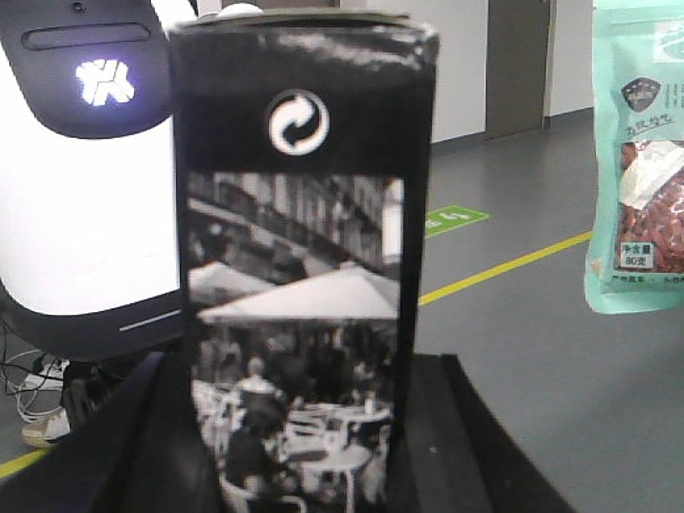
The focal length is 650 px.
The actual distance between the box at (299, 295) and the point at (395, 168) is close to 20 millimeters.
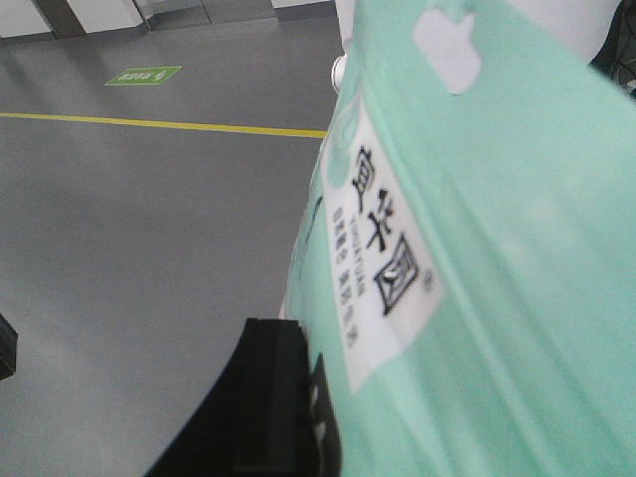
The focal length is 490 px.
The actual distance between the point at (203, 116) and the pouch at (477, 248) is close to 2768 millimeters.
